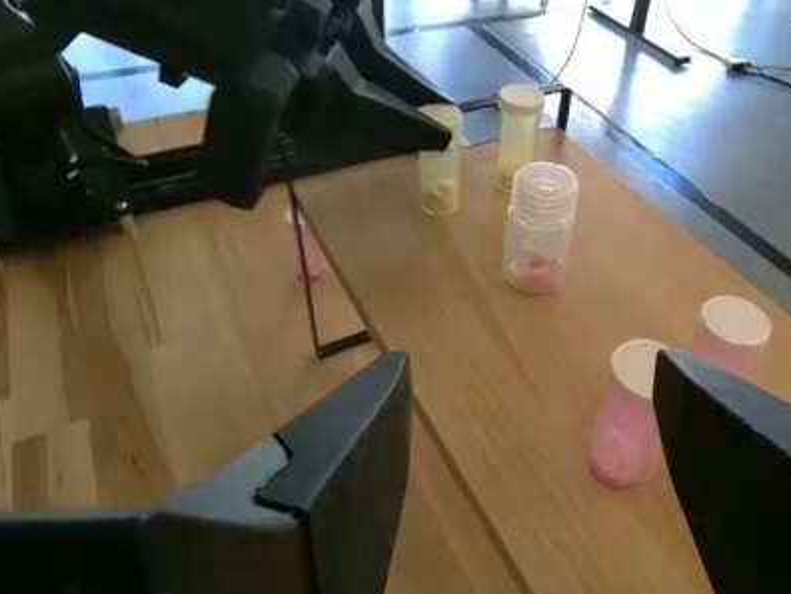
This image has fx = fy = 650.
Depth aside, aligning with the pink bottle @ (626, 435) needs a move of 4 centimetres to the right and 9 centimetres down.
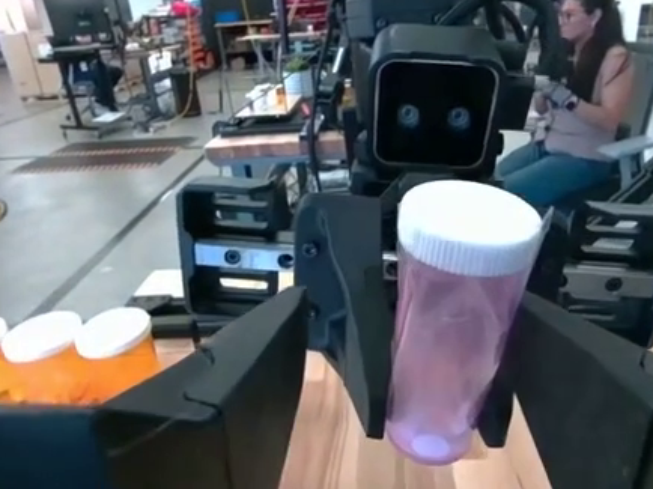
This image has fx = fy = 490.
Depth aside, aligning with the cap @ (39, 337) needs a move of 22 centimetres to the left and 12 centimetres down.
